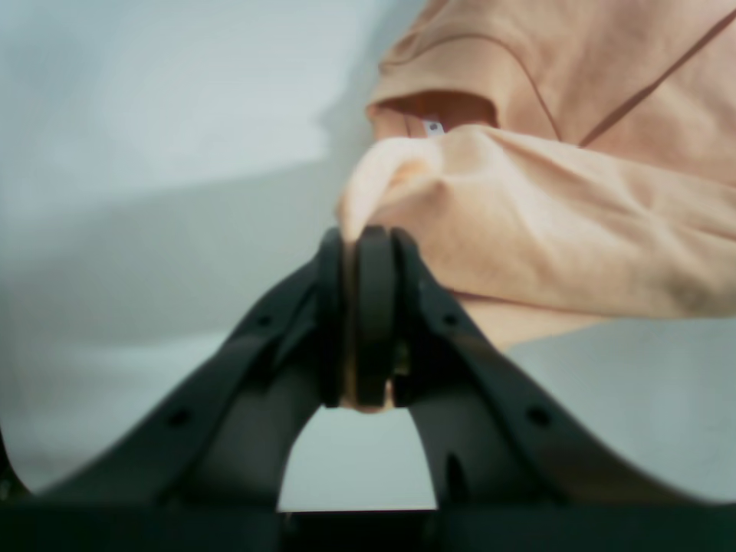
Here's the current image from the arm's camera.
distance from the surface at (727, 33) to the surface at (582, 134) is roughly 7.1 cm
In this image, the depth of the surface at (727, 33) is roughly 17.7 cm.
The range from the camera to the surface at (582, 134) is 18.6 cm.
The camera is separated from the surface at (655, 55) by 17.5 cm.
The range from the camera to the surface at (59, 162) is 24.4 cm.
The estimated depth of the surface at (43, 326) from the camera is 26.1 cm.
